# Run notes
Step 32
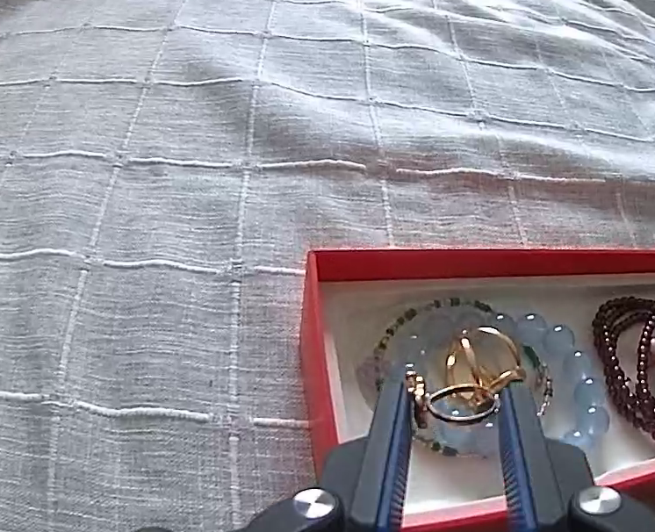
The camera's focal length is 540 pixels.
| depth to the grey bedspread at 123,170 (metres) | 0.271 |
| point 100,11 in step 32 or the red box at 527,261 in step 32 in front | red box at 527,261 in step 32 |
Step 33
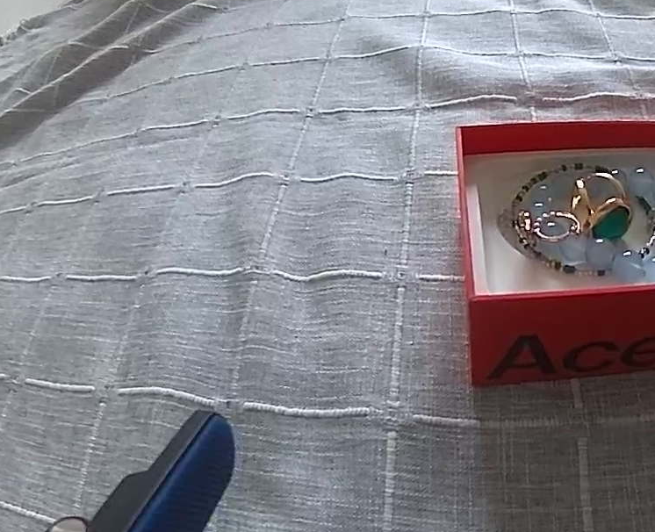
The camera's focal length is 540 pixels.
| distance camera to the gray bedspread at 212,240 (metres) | 0.294 |
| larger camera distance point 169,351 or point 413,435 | point 169,351 |
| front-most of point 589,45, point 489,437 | point 489,437 |
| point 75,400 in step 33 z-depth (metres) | 0.247 |
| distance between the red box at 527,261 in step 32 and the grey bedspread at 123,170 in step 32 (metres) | 0.207 |
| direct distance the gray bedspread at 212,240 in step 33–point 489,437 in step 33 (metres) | 0.179 |
